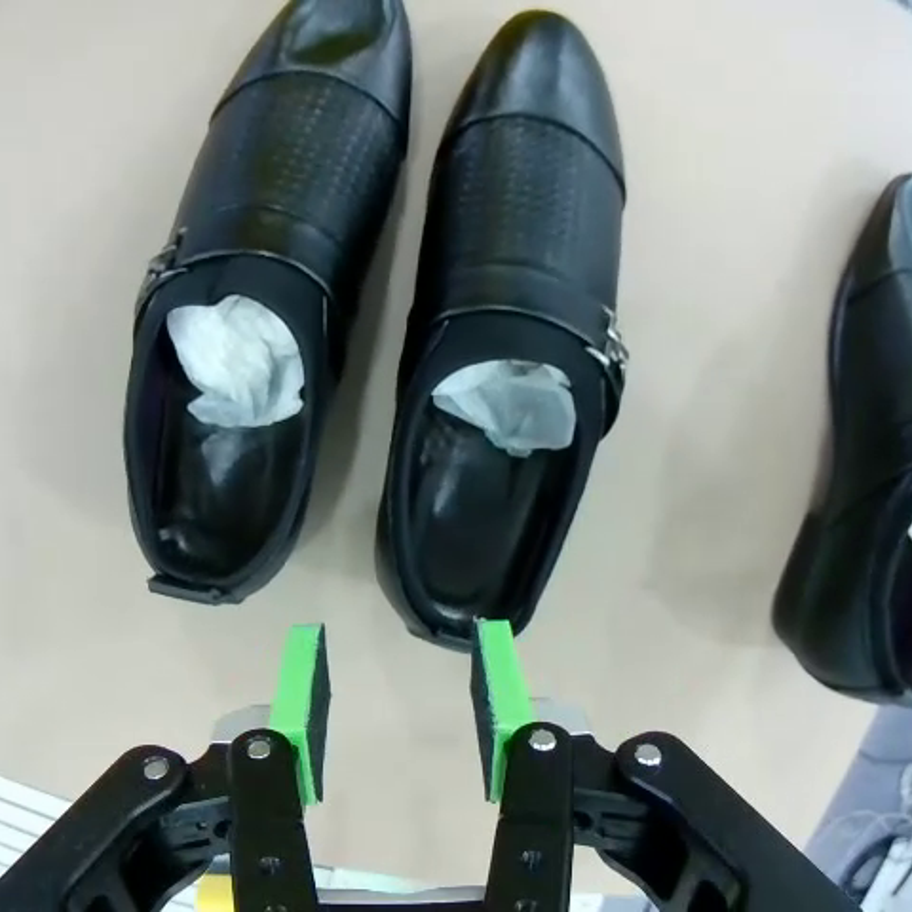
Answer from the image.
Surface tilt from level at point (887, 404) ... 78°
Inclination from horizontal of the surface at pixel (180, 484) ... 25°
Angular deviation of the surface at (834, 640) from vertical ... 5°
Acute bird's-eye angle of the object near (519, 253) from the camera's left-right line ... 78°
